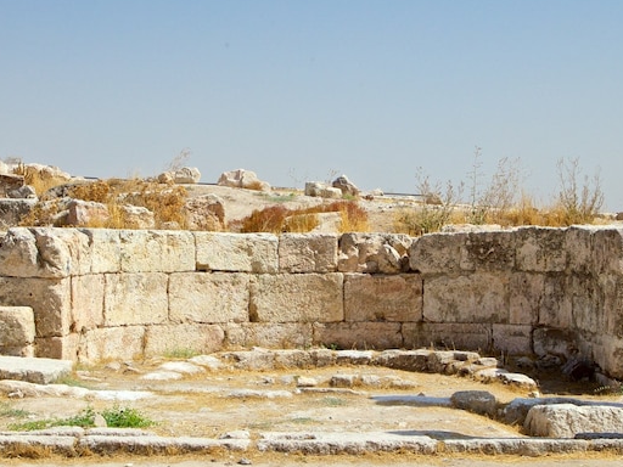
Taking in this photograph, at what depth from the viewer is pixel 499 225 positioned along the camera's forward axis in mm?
17531

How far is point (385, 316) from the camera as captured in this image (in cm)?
1623

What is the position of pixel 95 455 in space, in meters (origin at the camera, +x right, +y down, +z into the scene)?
(-1.55, 1.59, 8.43)

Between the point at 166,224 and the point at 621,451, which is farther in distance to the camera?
the point at 166,224

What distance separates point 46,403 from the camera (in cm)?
1075

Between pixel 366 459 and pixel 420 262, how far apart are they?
25.4ft

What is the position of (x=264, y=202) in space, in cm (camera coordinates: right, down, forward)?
(-95, -63, 2376)

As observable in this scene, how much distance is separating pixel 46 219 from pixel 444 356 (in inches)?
236

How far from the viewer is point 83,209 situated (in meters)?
16.0

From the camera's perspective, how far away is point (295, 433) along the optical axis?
925 cm

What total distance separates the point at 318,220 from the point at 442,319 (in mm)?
3096

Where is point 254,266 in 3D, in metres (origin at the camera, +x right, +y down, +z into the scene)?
(-0.77, 0.46, 15.98)

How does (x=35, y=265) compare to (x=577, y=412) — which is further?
(x=35, y=265)

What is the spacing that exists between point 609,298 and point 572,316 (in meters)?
1.25

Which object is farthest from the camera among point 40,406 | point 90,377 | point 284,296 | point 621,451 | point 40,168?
point 40,168

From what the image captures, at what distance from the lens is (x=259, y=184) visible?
27827 millimetres

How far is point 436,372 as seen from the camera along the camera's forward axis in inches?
570

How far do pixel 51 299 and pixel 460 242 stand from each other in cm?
565

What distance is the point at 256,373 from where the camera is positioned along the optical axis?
14.4 meters

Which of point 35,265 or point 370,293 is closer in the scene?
point 35,265

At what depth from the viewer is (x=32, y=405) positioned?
34.7ft

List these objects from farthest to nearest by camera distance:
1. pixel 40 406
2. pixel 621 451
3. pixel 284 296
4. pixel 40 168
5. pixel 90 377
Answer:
pixel 40 168, pixel 284 296, pixel 90 377, pixel 40 406, pixel 621 451

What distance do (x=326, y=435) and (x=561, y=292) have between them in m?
6.57
